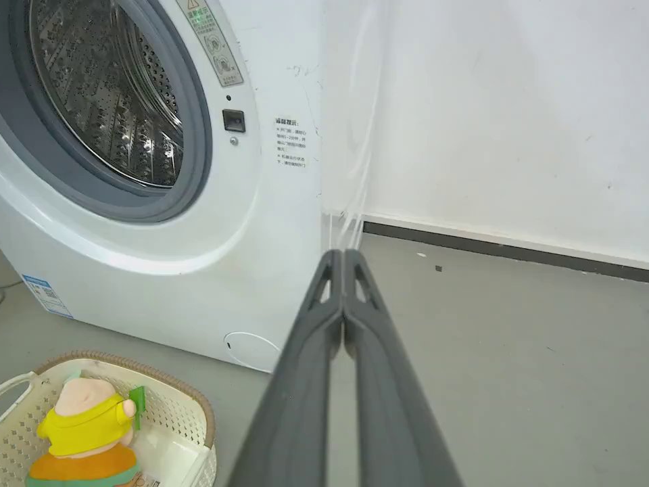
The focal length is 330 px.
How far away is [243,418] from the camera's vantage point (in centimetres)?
57.8

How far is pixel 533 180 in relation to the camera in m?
0.775

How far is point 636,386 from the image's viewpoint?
0.621 m

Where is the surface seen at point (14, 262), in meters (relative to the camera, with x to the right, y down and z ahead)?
(-0.581, 0.035, 0.621)

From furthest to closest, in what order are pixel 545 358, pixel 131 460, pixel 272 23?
pixel 545 358
pixel 131 460
pixel 272 23

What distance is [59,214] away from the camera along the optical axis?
0.526m

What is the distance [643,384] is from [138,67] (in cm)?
126.6

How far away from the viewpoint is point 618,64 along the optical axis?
1.984 feet

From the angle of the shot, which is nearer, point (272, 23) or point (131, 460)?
point (272, 23)

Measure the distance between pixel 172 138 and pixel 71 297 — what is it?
398mm

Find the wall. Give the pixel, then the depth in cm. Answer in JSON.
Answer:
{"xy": [514, 136], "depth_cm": 73.0}

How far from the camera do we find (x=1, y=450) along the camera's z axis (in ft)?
1.448

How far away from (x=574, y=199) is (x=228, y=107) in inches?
32.65

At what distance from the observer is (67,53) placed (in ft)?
1.987

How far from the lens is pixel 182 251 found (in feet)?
1.622

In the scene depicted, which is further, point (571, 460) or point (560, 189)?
point (560, 189)

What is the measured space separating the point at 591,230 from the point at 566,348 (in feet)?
1.057

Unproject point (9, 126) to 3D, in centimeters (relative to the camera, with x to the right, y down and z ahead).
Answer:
(-42.8, -15.9, 44.5)
